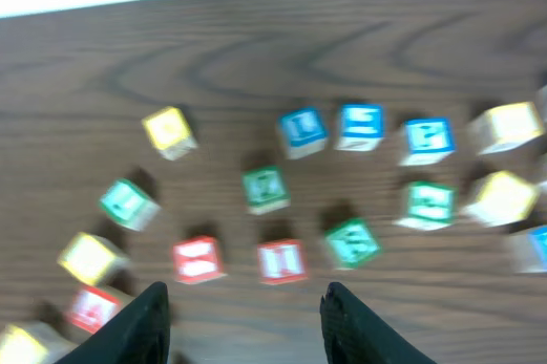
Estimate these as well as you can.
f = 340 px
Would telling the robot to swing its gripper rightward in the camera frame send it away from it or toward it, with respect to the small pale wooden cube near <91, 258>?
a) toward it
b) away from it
b)
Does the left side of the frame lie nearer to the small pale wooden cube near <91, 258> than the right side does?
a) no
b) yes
b)
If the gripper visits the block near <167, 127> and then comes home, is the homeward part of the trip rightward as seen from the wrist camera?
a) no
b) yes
b)
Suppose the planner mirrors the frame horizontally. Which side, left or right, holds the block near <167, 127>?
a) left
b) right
b)
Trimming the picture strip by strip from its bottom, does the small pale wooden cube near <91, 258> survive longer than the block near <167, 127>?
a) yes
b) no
b)
